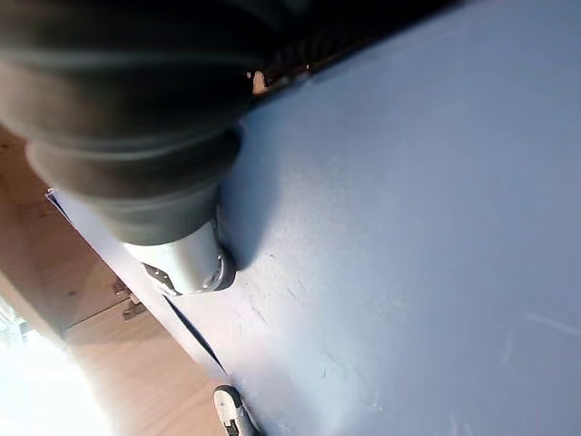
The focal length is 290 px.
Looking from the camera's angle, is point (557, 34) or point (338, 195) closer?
point (557, 34)

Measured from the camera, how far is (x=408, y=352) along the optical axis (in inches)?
2.66

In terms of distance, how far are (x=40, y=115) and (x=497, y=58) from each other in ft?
0.233

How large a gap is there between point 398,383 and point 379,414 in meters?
0.022

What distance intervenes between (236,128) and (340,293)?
48mm

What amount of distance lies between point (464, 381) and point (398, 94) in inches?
2.34

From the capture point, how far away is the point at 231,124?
0.213ft

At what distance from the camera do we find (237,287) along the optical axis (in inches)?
4.23

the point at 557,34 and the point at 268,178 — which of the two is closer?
the point at 557,34

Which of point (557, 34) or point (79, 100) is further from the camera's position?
point (79, 100)

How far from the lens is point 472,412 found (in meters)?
0.064

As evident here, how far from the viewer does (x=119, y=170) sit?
0.062 meters

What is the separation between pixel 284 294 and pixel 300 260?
0.059 feet

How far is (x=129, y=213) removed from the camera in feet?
0.240

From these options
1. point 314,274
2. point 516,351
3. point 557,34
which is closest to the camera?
point 557,34

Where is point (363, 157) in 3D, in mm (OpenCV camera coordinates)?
(15, -13, 50)

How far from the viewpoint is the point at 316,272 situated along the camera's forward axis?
7.4 centimetres

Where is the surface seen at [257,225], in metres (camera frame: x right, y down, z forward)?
(-0.005, -0.002, 0.080)

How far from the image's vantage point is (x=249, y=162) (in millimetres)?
70

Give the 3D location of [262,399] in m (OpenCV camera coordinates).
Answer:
(-0.007, 0.090, 0.156)

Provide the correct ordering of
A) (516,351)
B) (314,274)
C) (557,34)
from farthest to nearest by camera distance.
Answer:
(314,274)
(516,351)
(557,34)

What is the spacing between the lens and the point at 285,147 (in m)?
0.060
